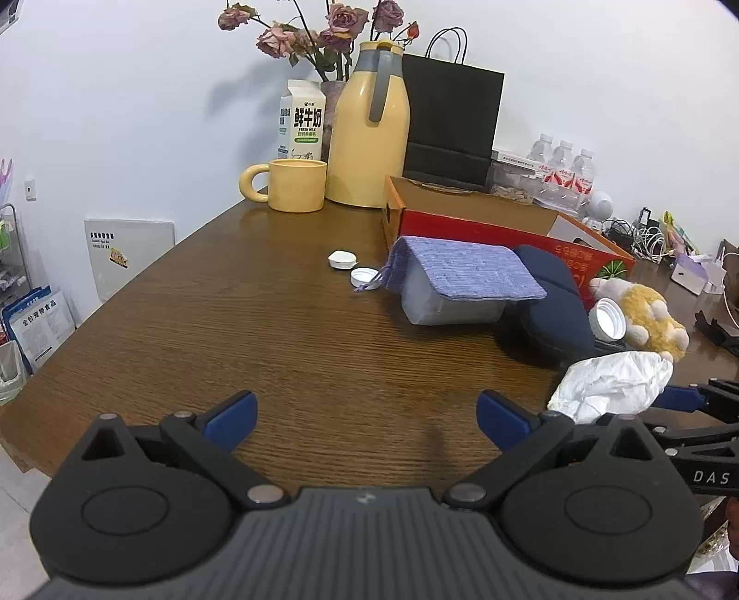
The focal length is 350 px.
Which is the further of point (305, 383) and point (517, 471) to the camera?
point (305, 383)

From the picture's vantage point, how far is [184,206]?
33.86 inches

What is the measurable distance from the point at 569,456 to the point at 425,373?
154 mm

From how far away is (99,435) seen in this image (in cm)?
6.9

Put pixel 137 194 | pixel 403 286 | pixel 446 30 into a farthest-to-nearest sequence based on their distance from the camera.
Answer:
pixel 137 194, pixel 446 30, pixel 403 286

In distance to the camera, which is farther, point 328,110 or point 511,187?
point 511,187

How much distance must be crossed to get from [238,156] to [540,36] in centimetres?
84.5

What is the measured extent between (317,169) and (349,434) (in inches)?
17.15

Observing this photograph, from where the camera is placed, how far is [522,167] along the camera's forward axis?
2.057 ft

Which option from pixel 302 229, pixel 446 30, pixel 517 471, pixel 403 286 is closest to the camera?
pixel 517 471

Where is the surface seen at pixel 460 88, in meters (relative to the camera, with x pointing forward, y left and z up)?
(0.592, -0.193, 0.458)

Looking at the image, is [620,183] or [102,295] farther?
[102,295]

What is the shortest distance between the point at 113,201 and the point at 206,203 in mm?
374

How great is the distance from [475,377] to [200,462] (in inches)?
7.94

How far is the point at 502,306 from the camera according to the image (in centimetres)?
28.7

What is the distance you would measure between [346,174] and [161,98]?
657 millimetres

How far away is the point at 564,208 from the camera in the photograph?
682 mm

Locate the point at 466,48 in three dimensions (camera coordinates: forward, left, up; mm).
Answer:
(624, -237, 620)

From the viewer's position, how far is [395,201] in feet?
1.198

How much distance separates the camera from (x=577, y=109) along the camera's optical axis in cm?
65.9

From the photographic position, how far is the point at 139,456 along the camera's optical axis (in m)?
0.064

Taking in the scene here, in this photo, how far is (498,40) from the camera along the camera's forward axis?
0.600m

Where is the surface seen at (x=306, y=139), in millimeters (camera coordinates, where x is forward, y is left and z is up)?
(614, 119, 334)
